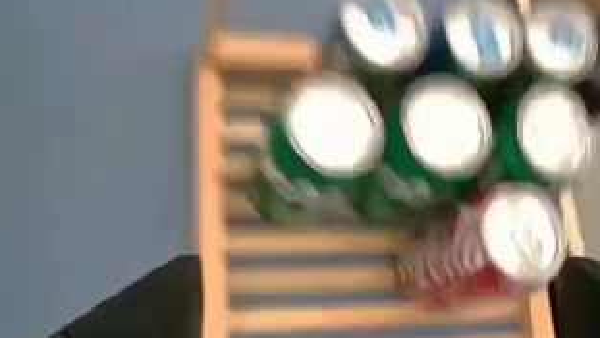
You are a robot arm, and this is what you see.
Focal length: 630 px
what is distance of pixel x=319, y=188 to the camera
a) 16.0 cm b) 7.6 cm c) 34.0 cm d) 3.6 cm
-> c
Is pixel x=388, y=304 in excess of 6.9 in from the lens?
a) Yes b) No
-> a
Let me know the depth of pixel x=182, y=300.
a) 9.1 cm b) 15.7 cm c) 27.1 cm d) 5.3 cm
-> a
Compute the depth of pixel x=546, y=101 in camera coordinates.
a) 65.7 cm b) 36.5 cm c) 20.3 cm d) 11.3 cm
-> b
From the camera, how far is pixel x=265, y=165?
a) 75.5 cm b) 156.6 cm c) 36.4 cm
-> c
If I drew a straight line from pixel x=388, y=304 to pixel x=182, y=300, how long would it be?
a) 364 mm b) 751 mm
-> a
